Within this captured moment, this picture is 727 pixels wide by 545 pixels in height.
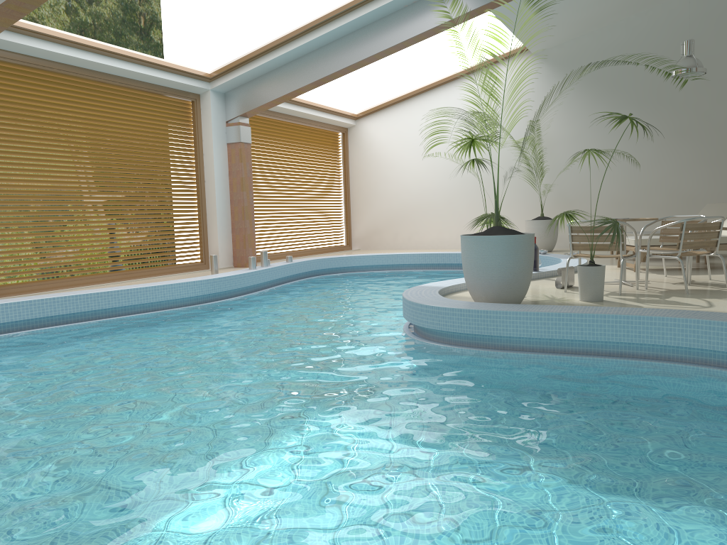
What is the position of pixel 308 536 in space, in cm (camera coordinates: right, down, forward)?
(-19, 92, 220)

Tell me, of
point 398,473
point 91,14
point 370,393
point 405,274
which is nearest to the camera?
point 398,473

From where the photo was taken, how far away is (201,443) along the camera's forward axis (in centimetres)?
316

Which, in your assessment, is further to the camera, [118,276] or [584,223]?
[584,223]

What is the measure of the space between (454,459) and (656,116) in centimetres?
1167

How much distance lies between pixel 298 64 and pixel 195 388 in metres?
7.37

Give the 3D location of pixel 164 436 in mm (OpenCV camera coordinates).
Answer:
(-1036, 855, 3274)

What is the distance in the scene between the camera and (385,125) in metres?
15.1

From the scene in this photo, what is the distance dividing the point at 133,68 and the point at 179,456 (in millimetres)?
7703

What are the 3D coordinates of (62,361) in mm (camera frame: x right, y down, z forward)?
(-2473, 731, 5165)

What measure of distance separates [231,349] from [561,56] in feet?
35.0

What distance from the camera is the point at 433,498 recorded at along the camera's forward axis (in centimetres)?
246

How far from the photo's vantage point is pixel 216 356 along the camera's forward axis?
16.9 ft

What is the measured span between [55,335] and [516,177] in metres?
10.2

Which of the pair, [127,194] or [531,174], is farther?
[531,174]

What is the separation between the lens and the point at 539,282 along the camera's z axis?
24.4ft

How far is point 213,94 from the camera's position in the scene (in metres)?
10.7

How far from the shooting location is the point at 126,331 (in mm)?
6480

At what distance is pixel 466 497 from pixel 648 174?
464 inches

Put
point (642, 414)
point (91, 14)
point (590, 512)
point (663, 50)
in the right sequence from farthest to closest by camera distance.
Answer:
point (91, 14) → point (663, 50) → point (642, 414) → point (590, 512)

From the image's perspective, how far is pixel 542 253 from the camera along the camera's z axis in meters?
10.9

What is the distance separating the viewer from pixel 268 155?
1294 cm

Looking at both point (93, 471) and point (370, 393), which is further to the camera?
point (370, 393)
